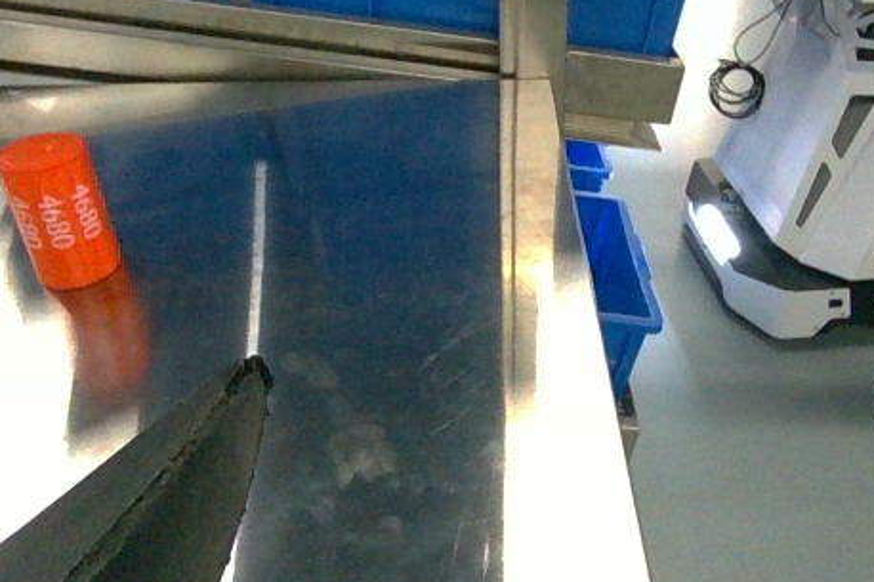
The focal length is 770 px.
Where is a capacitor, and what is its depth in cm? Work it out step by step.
Pixel: (54, 212)
Opposite edges: (34, 136), (85, 288)
Span in the image = sqrt((85 - 34)**2 + (288 - 136)**2) = 160 px
True span ~ 9.2 cm
Depth = focal length * true span / span in the image = 770 * 9.2 / 160 = 44.3 cm
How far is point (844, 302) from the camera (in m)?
1.508
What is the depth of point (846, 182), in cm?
143.2
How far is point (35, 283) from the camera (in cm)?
45.8
